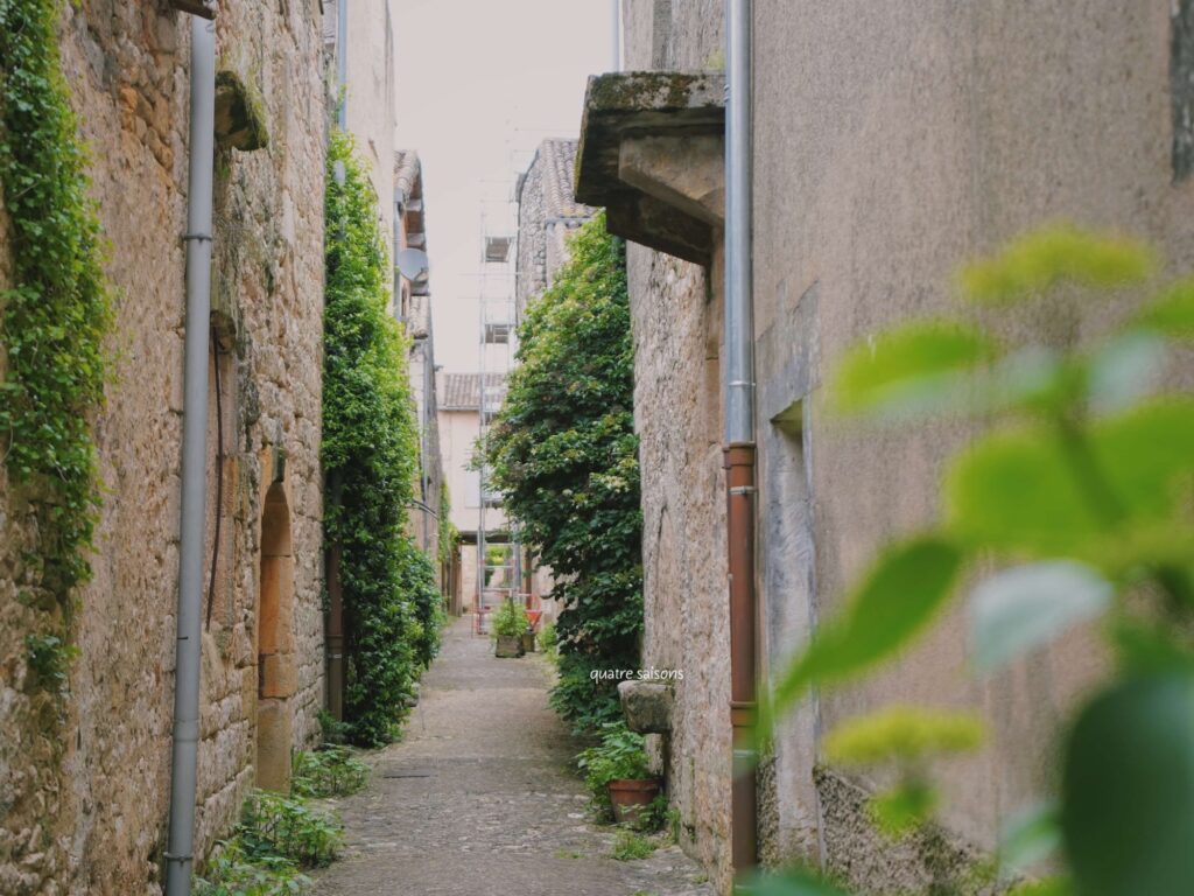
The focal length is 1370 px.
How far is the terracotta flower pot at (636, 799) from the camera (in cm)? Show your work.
Endpoints: (607, 789), (659, 789)
Actual span ≈ 31.5 cm
Apparent span = 659 - 607 = 52 px
Distance = focal length · actual span / apparent span = 1370 · 31.5 / 52 = 829.9 cm
